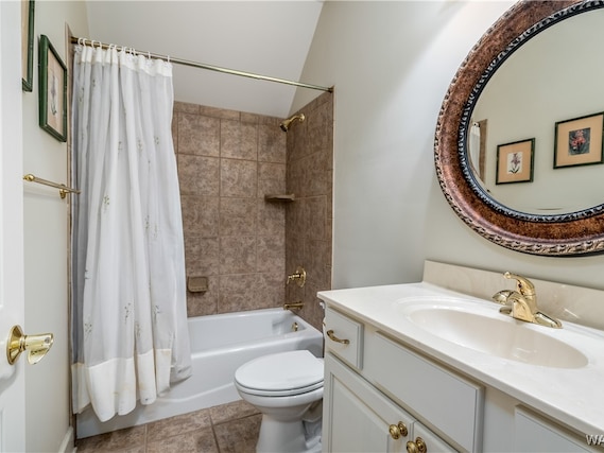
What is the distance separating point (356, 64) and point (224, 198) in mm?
1436

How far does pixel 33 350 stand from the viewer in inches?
18.8

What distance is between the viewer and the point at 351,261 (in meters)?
1.71

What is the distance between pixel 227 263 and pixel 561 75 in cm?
227

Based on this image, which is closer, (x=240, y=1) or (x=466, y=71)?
(x=466, y=71)

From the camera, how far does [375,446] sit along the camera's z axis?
78cm

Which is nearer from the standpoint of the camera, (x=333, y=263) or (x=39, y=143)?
(x=39, y=143)

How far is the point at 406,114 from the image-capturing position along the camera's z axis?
1330mm

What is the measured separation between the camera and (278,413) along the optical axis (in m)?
1.32

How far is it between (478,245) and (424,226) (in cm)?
24

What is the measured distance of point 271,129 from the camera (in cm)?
258

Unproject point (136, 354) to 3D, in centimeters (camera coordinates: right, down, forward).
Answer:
(-88, 68, 149)

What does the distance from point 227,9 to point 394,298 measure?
6.70 ft

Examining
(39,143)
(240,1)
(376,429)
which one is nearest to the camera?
(376,429)

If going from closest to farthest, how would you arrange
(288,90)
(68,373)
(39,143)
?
(39,143)
(68,373)
(288,90)

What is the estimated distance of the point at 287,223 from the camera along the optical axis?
8.54 feet

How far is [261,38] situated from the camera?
203 cm

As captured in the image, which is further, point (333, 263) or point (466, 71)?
point (333, 263)

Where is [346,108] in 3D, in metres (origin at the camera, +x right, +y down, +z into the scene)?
(0.27, -0.72, 1.75)

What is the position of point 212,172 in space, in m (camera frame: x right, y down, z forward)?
(-0.75, -0.46, 2.38)

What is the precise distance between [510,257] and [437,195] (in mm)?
351

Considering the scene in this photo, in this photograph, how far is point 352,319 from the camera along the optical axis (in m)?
0.87

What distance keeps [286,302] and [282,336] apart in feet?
2.23
